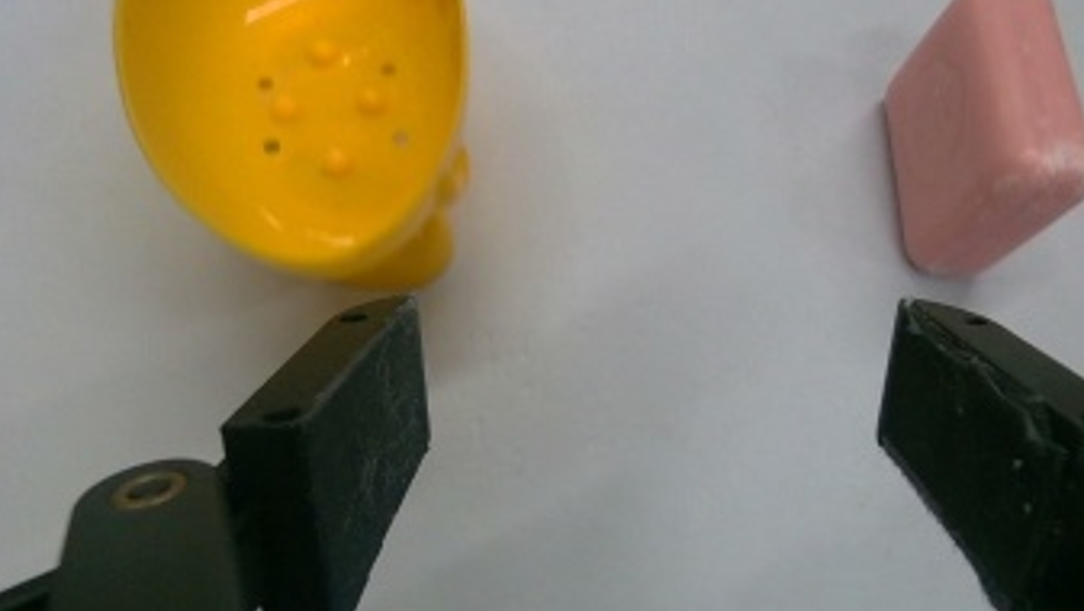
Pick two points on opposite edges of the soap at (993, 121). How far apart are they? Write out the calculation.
Actual span ≈ 5.6 cm
Endpoints: (888, 150), (1077, 98)
Span in pixels = √((1077 − 888)² + (150 − 98)²) = 196 px
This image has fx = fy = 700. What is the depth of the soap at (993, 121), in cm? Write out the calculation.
Depth = focal length × actual span / span in pixels = 700 × 5.6 / 196 = 20.0 cm
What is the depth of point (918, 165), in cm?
21.8
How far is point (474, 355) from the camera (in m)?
0.188
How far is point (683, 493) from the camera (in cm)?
18.2
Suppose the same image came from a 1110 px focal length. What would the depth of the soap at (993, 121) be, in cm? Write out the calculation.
Depth = focal length × actual span / span in pixels = 1110 × 5.6 / 196 = 31.7 cm
